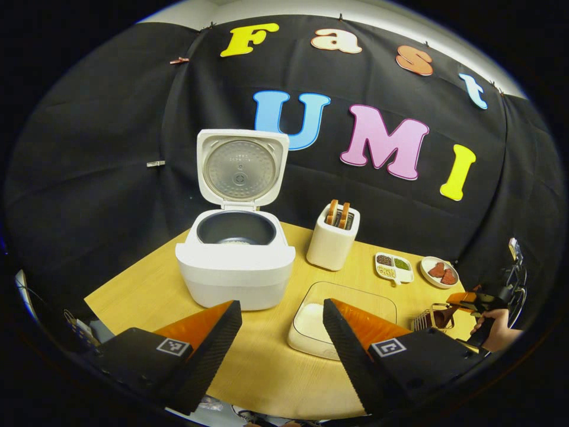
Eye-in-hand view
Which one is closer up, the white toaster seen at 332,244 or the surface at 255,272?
The surface at 255,272, it seems.

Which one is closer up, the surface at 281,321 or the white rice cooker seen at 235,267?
The white rice cooker seen at 235,267, it seems.

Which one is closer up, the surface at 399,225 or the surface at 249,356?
The surface at 249,356, it seems.

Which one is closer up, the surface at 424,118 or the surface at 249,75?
The surface at 424,118, it seems.

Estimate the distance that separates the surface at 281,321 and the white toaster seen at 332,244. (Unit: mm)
About 281 millimetres.

